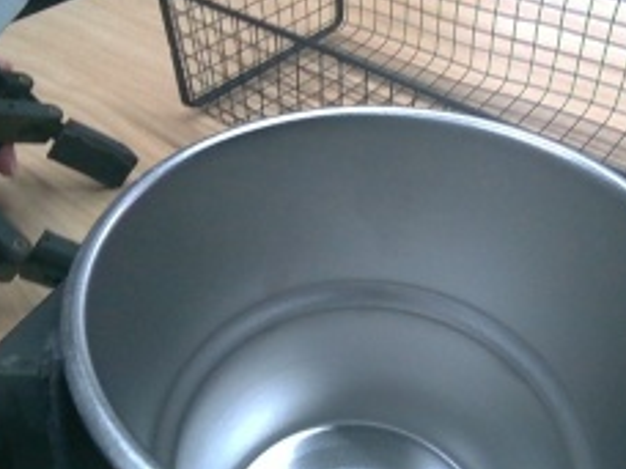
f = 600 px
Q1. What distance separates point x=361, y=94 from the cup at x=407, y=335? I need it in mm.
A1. The distance is about 279 mm.

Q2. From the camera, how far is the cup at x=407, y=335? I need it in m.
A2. Close to 0.126 m.

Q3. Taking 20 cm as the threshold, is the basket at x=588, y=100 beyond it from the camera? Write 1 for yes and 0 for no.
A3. 1

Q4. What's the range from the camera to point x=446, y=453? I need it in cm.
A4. Looks like 12.6 cm.

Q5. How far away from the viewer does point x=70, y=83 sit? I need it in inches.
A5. About 16.3 in from the camera.

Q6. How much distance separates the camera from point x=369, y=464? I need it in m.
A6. It's 0.125 m away.

